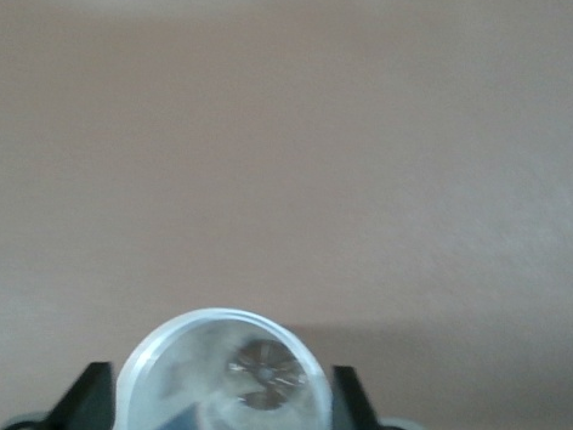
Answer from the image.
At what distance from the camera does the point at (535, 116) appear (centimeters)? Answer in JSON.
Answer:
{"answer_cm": 41.4}
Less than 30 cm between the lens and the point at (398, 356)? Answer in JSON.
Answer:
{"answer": false}
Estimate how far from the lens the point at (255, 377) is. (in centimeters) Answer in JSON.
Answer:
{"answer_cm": 21.8}
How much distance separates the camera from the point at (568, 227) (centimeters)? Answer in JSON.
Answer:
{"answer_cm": 39.0}
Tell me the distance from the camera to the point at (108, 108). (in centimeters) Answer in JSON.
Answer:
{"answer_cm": 41.6}
